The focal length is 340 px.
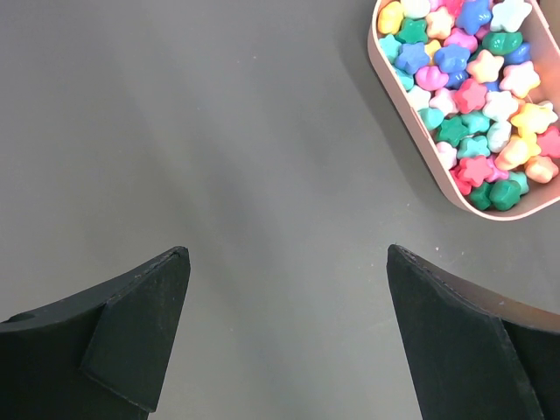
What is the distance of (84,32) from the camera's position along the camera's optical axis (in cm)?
30.3

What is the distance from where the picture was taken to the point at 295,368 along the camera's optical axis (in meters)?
0.317

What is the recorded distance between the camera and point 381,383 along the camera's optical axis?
0.309m

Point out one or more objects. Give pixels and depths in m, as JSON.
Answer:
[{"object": "tray", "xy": [423, 138], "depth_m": 0.249}]

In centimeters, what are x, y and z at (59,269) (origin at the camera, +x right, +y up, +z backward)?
(-22.2, -5.9, -33.4)

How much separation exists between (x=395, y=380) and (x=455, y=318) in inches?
10.21

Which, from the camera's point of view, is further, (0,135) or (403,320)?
(0,135)

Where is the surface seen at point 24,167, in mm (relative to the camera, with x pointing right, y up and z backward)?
(-250, 41, -325)

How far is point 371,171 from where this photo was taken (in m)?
0.288

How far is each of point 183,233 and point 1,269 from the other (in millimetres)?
199

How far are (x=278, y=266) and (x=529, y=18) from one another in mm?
261

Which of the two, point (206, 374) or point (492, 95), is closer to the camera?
point (492, 95)

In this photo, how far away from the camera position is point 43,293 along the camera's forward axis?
1.112ft

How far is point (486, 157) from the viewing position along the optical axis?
26.1 centimetres

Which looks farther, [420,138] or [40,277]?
[40,277]

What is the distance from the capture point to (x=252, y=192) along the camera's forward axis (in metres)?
0.302

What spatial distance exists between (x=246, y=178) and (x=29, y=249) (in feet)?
0.761

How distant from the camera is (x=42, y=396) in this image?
65 millimetres
